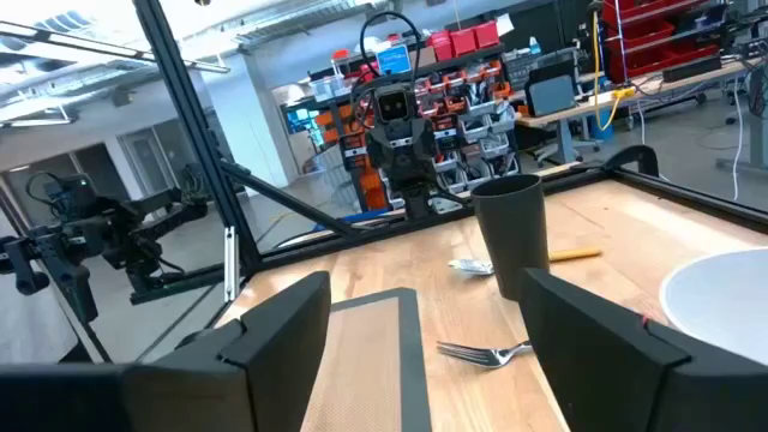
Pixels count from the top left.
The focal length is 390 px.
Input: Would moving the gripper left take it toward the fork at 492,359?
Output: no
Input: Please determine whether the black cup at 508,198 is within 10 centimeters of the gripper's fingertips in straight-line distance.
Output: no
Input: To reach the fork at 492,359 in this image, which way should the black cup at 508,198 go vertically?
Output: down
